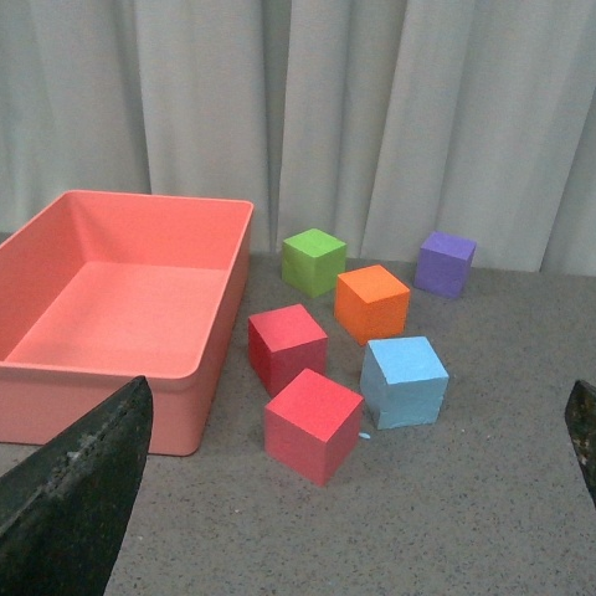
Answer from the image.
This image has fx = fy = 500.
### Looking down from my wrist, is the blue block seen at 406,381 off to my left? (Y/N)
N

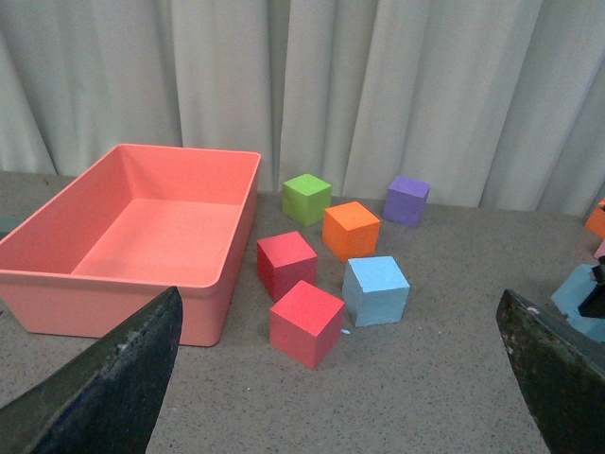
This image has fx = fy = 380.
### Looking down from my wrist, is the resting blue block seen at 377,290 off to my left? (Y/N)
N

